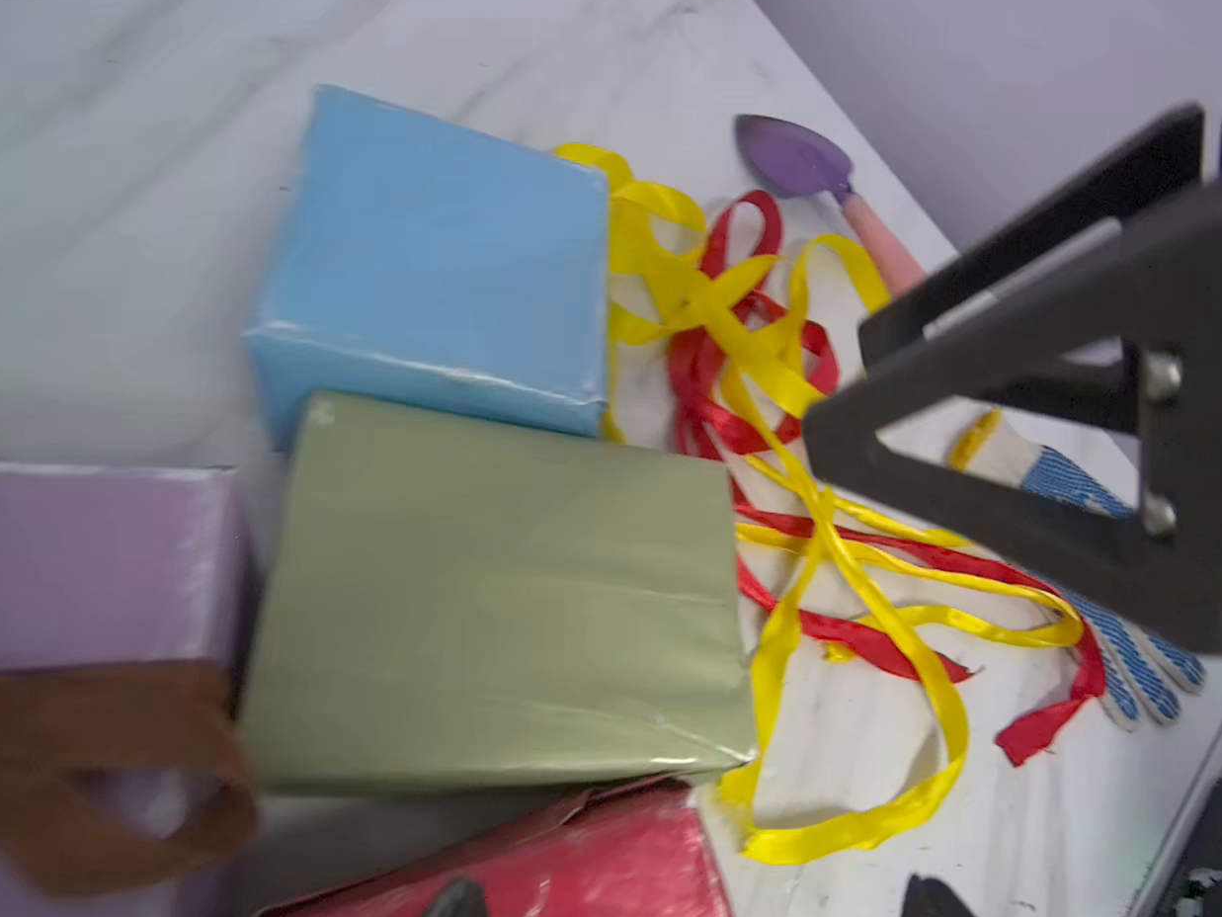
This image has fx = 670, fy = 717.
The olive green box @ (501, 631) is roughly 17 centimetres across.
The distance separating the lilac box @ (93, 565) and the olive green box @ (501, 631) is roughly 12 centimetres.
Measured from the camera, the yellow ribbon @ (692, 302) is 40 centimetres away.
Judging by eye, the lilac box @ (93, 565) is 19 centimetres from the camera.
